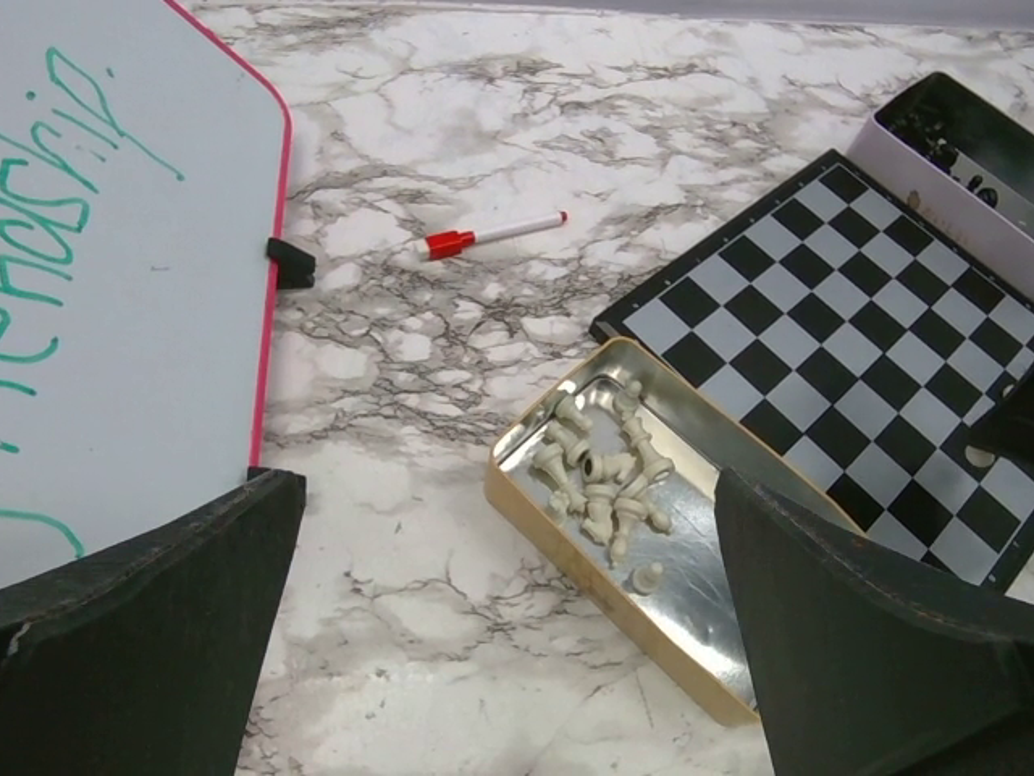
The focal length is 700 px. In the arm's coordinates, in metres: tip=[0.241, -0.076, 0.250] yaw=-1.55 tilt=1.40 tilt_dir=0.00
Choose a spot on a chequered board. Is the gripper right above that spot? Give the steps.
Chequered board: pixel (826, 316)
Spot straight below the gripper: (461, 671)
Error right in the picture ≈ 0.236 m
Error up in the picture ≈ 0.229 m
Picture right, in the arm's axes = (cos(yaw), sin(yaw)) = (cos(-1.55), sin(-1.55)) = (0.021, -1.000)
Picture up, in the arm's axes = (-sin(yaw), cos(yaw)) = (1.000, 0.021)
Move = error right × picture right + error up × picture up = 0.236 × (0.021, -1.000) + 0.229 × (1.000, 0.021) = (0.234, -0.231) m
Target = tip + move = (0.241, -0.076) + (0.234, -0.231) = (0.475, -0.307) m
Distance to move = √(0.234² + (-0.231)²) = 0.329 m
Lined up (within 0.02 m)? 0.329 ≥ 0.02, so no
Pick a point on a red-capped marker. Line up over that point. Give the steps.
Red-capped marker: pixel (445, 243)
Spot straight below the gripper: (461, 671)
Error right in the picture ≈ -0.025 m
Error up in the picture ≈ 0.267 m
Picture right, in the arm's axes = (cos(yaw), sin(yaw)) = (cos(-1.55), sin(-1.55)) = (0.021, -1.000)
Picture up, in the arm's axes = (-sin(yaw), cos(yaw)) = (1.000, 0.021)
Move = error right × picture right + error up × picture up = -0.025 × (0.021, -1.000) + 0.267 × (1.000, 0.021) = (0.266, 0.031) m
Target = tip + move = (0.241, -0.076) + (0.266, 0.031) = (0.507, -0.045) m
Distance to move = √(0.266² + 0.031²) = 0.268 m
Already lined up (within 0.02 m)? 0.268 ≥ 0.02, so no
